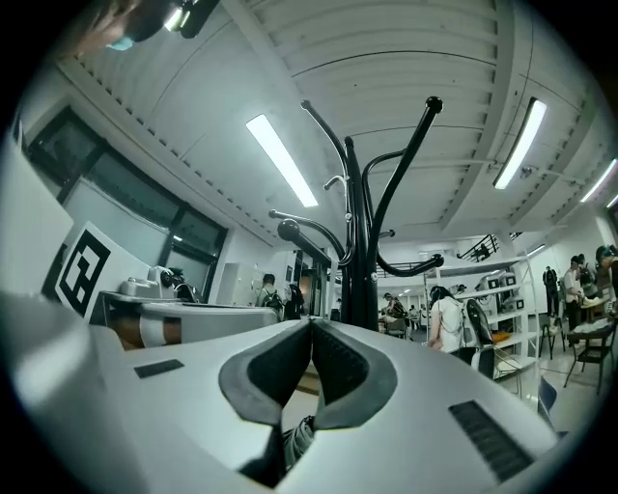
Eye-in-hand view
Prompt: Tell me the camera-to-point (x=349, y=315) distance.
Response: 179 mm

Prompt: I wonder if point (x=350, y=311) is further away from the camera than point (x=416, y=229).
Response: No

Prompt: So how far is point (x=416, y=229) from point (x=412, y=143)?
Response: 3096 mm

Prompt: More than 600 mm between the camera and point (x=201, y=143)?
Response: Yes

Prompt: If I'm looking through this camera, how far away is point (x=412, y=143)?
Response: 129 mm

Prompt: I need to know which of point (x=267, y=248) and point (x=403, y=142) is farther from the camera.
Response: Point (x=267, y=248)

